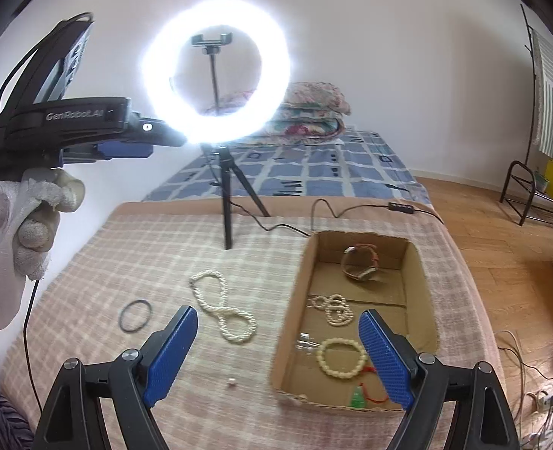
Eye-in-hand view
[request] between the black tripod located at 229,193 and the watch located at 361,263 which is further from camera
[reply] black tripod
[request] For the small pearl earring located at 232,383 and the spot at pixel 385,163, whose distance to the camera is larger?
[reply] spot at pixel 385,163
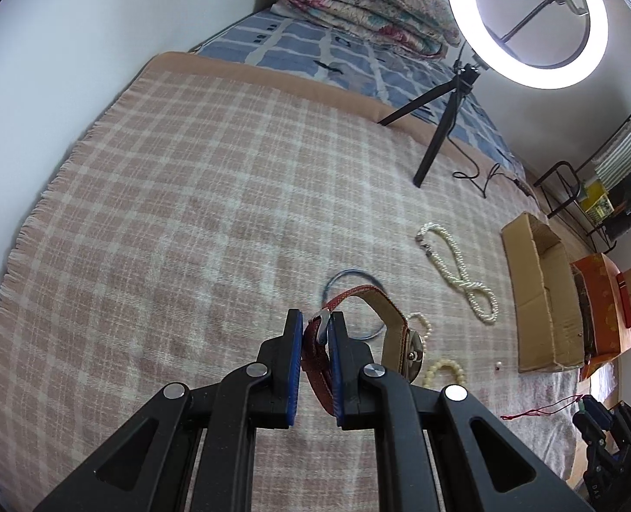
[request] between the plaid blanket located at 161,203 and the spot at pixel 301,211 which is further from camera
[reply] spot at pixel 301,211
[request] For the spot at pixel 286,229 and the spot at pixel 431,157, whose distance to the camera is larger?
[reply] spot at pixel 431,157
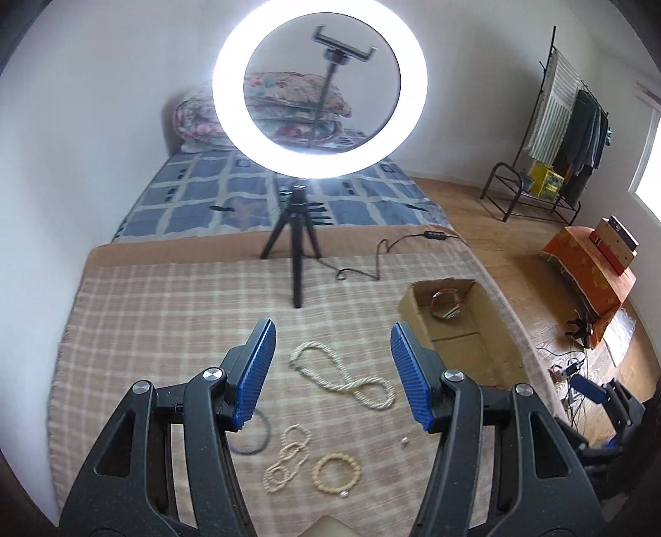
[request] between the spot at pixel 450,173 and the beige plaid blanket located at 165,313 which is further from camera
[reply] spot at pixel 450,173
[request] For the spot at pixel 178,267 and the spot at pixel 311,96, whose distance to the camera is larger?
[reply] spot at pixel 311,96
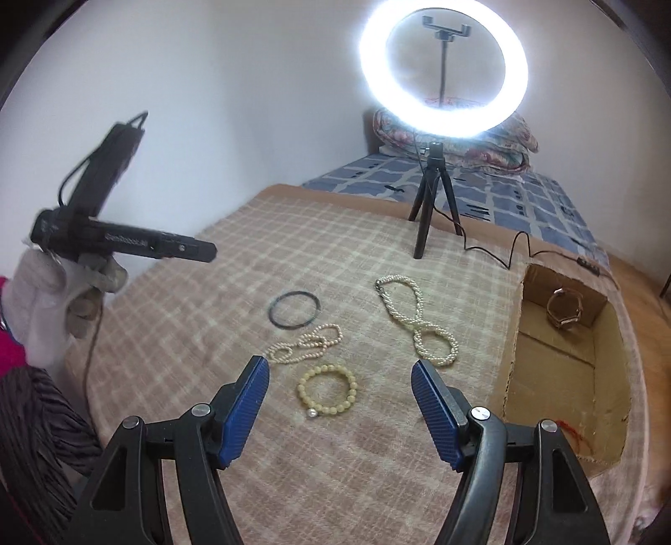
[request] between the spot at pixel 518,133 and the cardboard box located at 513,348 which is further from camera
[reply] spot at pixel 518,133
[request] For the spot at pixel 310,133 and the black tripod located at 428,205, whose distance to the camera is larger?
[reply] spot at pixel 310,133
